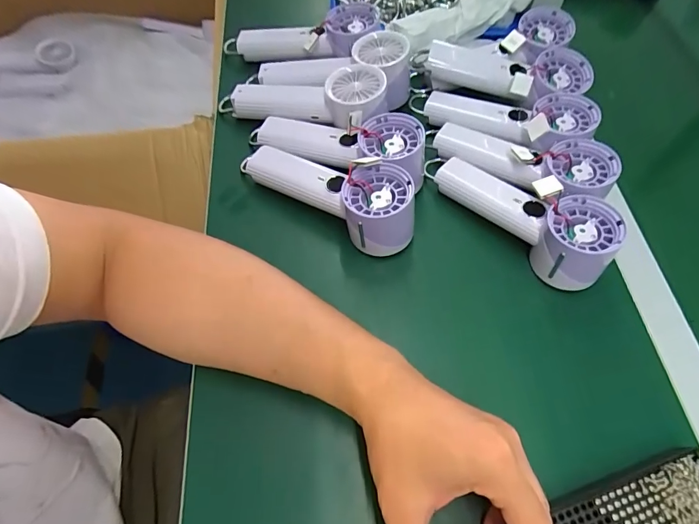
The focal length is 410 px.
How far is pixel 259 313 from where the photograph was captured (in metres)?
0.29

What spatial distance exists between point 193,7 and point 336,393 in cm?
81.9

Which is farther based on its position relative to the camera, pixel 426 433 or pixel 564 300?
pixel 564 300

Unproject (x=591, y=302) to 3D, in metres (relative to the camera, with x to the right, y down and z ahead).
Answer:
(0.217, 0.037, 0.355)

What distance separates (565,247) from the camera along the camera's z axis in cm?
32.8

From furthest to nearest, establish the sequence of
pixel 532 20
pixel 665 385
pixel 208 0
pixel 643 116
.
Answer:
pixel 208 0, pixel 643 116, pixel 532 20, pixel 665 385

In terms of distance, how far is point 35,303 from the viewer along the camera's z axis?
0.26 meters

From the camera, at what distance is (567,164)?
379mm

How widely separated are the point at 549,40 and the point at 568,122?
5.19 inches

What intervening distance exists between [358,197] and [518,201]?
149 mm

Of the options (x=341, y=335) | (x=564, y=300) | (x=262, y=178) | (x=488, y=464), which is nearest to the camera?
(x=488, y=464)

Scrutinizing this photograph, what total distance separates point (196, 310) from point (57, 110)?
2.137 feet

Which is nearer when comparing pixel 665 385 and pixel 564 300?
pixel 665 385

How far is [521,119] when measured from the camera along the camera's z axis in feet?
1.39

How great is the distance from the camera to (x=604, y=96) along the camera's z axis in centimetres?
48.1

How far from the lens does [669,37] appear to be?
2.332ft

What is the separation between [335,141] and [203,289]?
203 mm

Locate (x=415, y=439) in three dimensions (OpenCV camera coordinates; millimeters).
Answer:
(39, 103, 235)

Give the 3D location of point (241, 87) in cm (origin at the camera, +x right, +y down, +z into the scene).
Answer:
(-11.9, -19.3, 45.2)

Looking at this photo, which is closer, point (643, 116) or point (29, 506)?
point (29, 506)

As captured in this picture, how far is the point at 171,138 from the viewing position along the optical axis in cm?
47.1

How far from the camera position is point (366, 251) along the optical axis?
381 millimetres

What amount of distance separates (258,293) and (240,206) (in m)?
0.16
